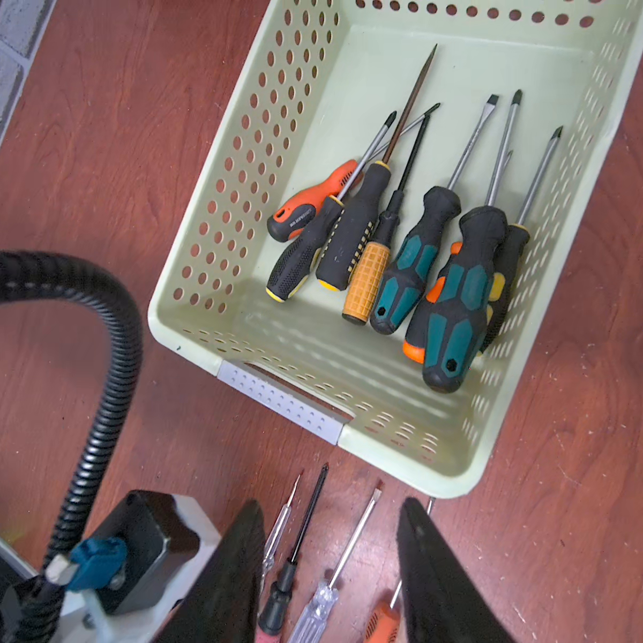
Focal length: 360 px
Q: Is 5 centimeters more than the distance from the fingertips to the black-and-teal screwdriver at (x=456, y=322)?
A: No.
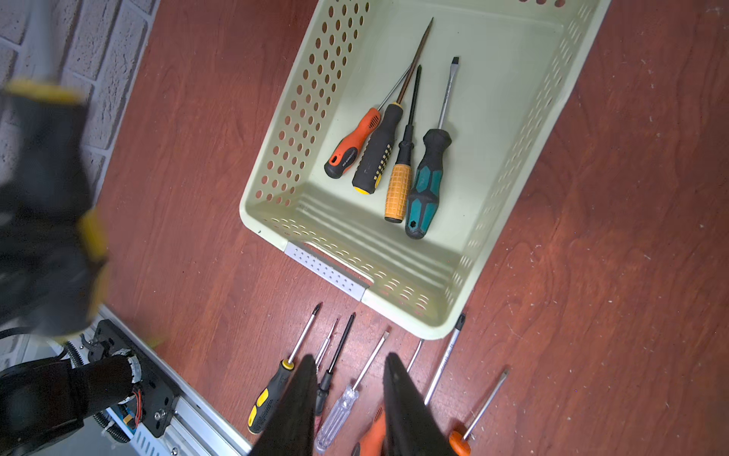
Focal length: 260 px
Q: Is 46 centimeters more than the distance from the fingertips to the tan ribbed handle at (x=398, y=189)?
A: Yes.
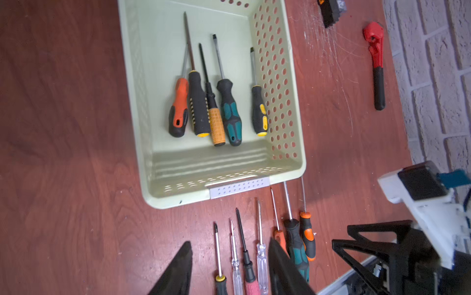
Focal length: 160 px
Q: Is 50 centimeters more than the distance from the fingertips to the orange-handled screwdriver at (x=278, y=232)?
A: Yes.
